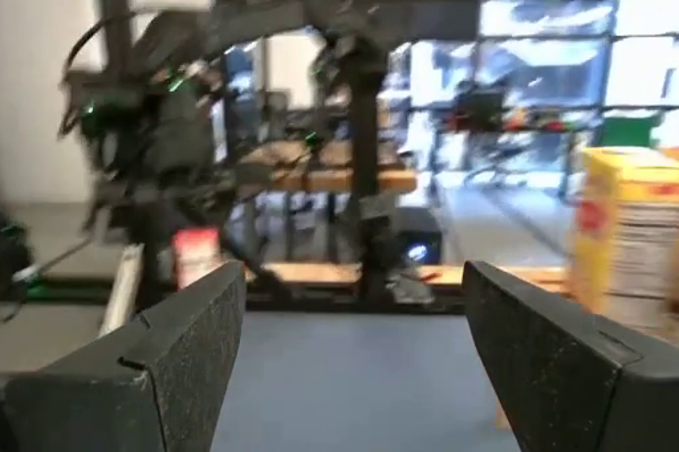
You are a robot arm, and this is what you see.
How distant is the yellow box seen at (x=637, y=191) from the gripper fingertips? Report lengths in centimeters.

24.3

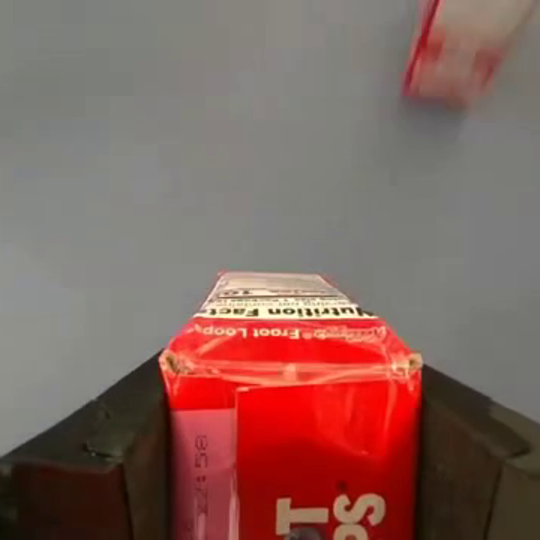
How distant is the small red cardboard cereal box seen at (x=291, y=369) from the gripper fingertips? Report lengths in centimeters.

3.4

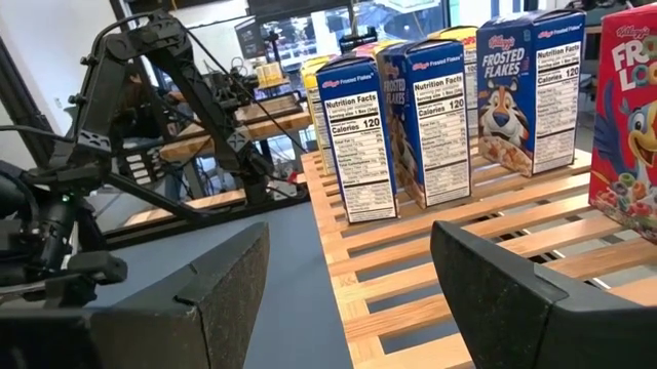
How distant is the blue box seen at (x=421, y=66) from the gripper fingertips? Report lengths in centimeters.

16.3

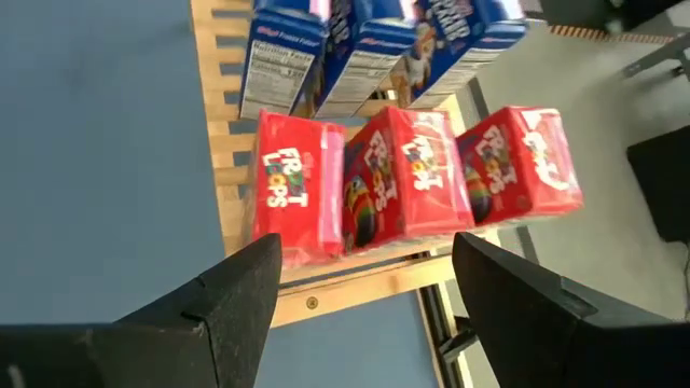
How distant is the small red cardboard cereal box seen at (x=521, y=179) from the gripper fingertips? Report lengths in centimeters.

16.2

